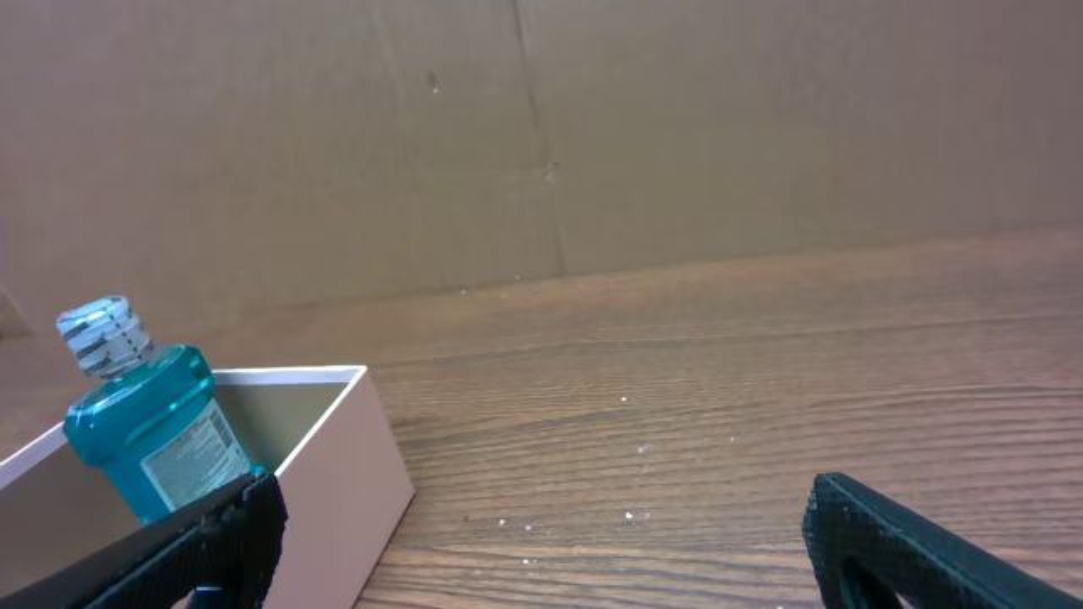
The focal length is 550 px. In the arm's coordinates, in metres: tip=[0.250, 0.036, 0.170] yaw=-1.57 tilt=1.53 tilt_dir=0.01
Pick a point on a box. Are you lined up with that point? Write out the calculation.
Box: at (302, 411)
Where the gripper would land, going straight down: below the picture
Gap right in the picture: about -0.177 m
Gap up in the picture: about 0.214 m
Picture right, in the arm's axes = (cos(yaw), sin(yaw)) = (cos(-1.57), sin(-1.57)) = (0.001, -1.000)
Picture up, in the arm's axes = (-sin(yaw), cos(yaw)) = (1.000, 0.001)
Move = gap right * picture right + gap up * picture up = -0.177 * (0.001, -1.000) + 0.214 * (1.000, 0.001) = (0.214, 0.177) m
Goal = tip + move = (0.250, 0.036) + (0.214, 0.177) = (0.464, 0.213) m
Distance to move = sqrt(0.214^2 + 0.177^2) = 0.278 m
Lined up (within 0.02 m)? 0.278 >= 0.02, so no
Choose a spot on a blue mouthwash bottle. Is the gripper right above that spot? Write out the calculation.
Blue mouthwash bottle: at (148, 430)
Where the gripper would land, going straight down: below the picture
Gap right in the picture: about -0.226 m
Gap up in the picture: about 0.158 m
Picture right, in the arm's axes = (cos(yaw), sin(yaw)) = (cos(-1.57), sin(-1.57)) = (0.001, -1.000)
Picture up, in the arm's axes = (-sin(yaw), cos(yaw)) = (1.000, 0.001)
Move = gap right * picture right + gap up * picture up = -0.226 * (0.001, -1.000) + 0.158 * (1.000, 0.001) = (0.158, 0.226) m
Goal = tip + move = (0.250, 0.036) + (0.158, 0.226) = (0.408, 0.262) m
Distance to move = sqrt(0.158^2 + 0.226^2) = 0.276 m
Lined up (within 0.02 m)? 0.276 >= 0.02, so no
